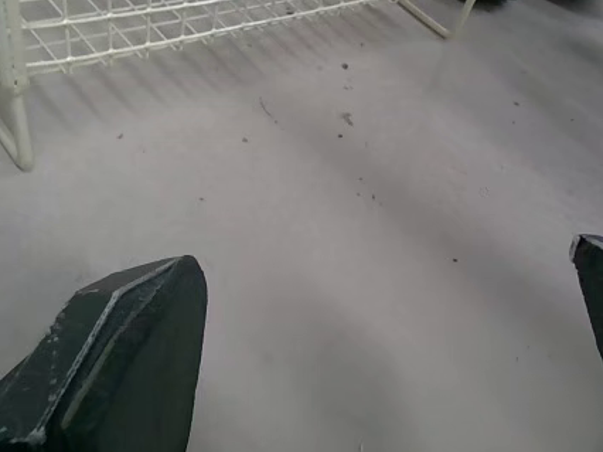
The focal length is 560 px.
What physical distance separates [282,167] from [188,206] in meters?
0.04

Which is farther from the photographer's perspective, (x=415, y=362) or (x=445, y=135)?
(x=445, y=135)

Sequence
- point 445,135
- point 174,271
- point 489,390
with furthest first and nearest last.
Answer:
point 445,135 > point 489,390 > point 174,271

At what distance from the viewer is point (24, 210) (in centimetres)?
16.0

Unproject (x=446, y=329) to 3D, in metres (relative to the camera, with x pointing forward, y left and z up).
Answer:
(0.170, -0.045, -0.032)

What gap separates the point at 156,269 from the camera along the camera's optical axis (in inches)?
3.28

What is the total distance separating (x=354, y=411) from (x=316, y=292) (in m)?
0.04

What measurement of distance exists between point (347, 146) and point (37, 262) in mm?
117

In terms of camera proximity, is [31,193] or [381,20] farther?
[381,20]

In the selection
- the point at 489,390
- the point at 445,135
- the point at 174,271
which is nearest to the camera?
the point at 174,271

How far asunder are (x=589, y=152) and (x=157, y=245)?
21.1cm

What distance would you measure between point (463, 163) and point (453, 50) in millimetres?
92

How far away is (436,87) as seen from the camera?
263 mm

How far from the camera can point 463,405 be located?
0.15m

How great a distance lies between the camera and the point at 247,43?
0.799 ft

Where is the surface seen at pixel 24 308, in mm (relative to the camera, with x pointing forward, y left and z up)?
(142, 69, -20)

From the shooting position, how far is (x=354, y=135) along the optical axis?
22.3 centimetres

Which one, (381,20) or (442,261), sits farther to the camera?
(381,20)

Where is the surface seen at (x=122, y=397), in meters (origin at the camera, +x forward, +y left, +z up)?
(0.064, 0.020, -0.019)

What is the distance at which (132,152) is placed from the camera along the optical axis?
0.18 metres

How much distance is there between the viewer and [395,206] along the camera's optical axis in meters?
0.20

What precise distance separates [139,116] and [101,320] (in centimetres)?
14.1

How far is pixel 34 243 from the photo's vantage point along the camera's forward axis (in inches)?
6.06
